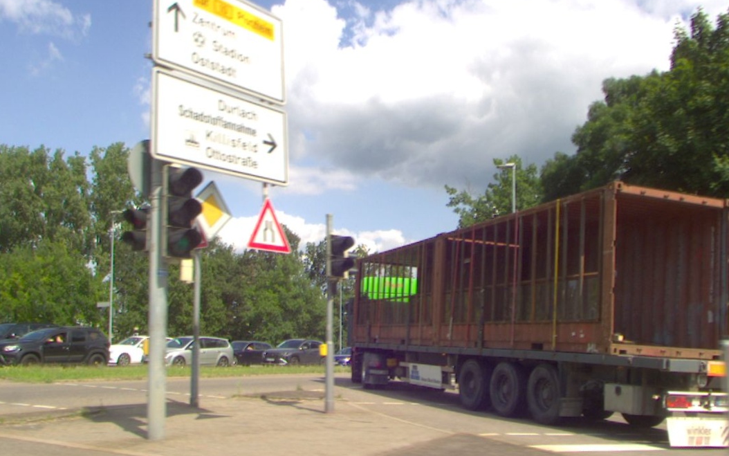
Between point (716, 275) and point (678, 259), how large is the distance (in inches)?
35.6

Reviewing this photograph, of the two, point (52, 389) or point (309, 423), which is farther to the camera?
point (52, 389)

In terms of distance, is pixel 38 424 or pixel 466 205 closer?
pixel 38 424

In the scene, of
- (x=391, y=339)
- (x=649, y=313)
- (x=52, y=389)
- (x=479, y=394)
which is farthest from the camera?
(x=391, y=339)

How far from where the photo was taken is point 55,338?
2385 cm

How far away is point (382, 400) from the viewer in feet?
52.2

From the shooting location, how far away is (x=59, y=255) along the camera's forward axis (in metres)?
72.2

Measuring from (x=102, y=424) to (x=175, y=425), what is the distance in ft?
3.43

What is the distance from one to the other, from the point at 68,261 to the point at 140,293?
8.02m

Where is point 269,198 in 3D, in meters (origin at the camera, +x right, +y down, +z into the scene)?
(-1.36, -0.38, 9.74)

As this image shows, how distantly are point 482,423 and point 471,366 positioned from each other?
2775 mm

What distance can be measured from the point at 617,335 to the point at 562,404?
5.66 feet

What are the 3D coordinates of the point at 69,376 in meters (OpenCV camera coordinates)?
(-8.25, 3.97, 18.54)

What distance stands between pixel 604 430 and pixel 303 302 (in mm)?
65555

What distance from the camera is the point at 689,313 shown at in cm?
1202

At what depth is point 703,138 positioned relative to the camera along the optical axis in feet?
68.9

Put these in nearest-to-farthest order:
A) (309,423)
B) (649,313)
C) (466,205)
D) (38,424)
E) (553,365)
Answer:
(38,424), (309,423), (553,365), (649,313), (466,205)

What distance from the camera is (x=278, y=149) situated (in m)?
9.95

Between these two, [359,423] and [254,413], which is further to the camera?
[254,413]

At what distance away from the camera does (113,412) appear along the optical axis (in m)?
11.2

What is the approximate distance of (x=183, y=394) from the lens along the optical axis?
603 inches

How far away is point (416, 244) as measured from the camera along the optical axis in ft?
57.4

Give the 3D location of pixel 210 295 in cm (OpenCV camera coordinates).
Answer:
(-1735, 739, 7593)
